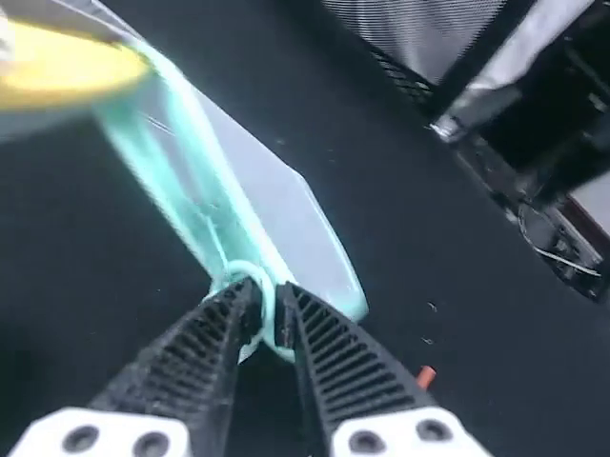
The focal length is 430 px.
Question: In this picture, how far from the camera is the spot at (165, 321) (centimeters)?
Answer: roughly 31.9 centimeters

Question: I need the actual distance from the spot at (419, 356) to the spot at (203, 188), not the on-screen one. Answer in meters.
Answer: roughly 0.278 meters

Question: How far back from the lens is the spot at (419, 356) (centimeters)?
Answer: roughly 37.2 centimeters

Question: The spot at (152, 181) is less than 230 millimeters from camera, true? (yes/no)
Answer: yes

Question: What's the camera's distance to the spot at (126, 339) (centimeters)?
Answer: roughly 30.6 centimeters

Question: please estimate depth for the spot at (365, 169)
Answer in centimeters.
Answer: roughly 44.4 centimeters

